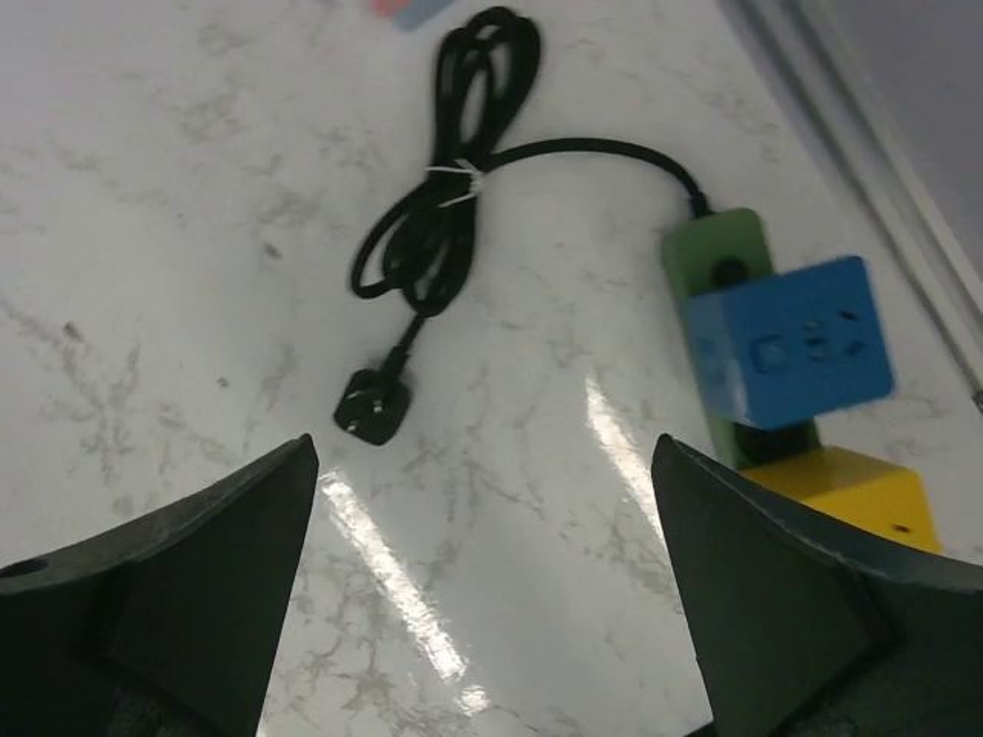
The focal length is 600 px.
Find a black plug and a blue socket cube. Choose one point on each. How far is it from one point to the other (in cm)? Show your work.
Black plug: at (374, 406), depth ≈ 32.0 cm
Blue socket cube: at (787, 346), depth ≈ 23.7 cm
Offset across the image ≈ 18.2 cm
Depth offset = 32.0 − 23.7 = 8.3 cm
Total distance = √(offset across the image² + depth offset²) = √(18.2² + 8.3²) = 20.0 cm
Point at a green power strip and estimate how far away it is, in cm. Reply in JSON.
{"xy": [718, 252], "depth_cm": 29.7}
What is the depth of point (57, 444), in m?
0.352
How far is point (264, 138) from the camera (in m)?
0.336
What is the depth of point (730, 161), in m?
0.321
